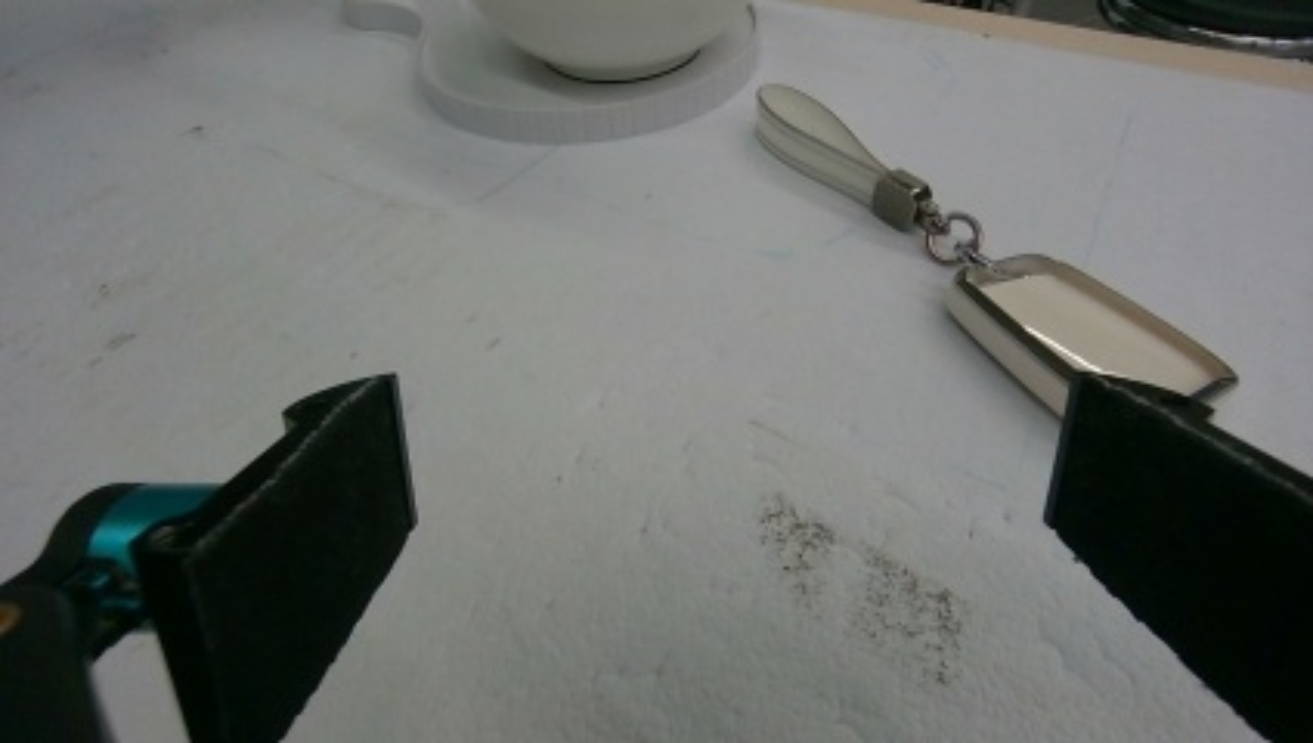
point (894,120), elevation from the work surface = 0.0 inches
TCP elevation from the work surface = 2.3 inches
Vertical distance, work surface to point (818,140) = 0.6 inches
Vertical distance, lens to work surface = 5.9 inches
